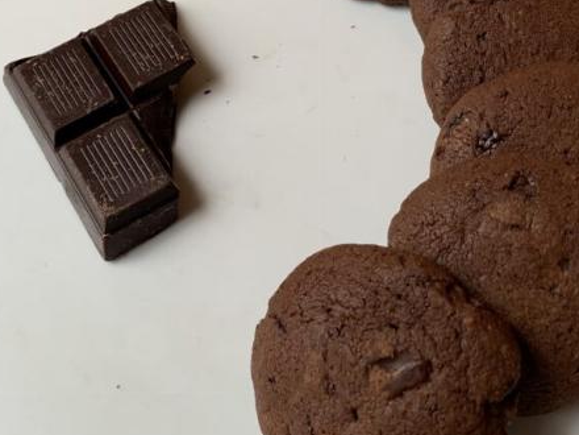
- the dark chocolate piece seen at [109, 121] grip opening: 35 millimeters
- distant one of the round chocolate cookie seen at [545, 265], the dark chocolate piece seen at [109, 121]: The dark chocolate piece
